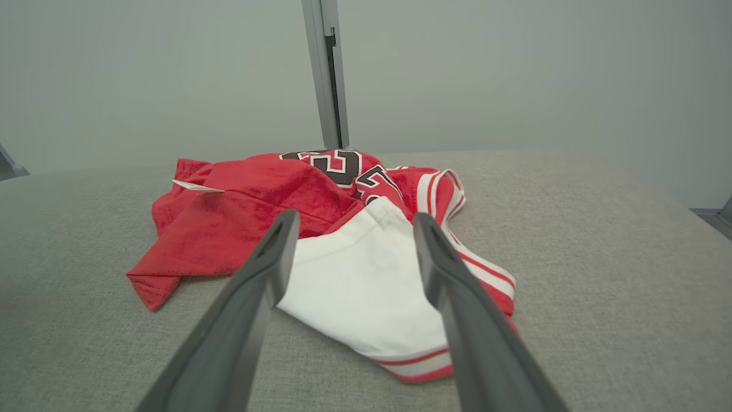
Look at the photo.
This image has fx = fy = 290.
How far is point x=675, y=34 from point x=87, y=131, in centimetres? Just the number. 134.6
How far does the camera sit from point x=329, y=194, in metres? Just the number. 0.254
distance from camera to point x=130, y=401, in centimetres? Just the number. 16.2
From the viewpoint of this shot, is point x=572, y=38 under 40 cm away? No
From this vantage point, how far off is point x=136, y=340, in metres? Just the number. 0.191
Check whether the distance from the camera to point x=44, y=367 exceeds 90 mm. Yes
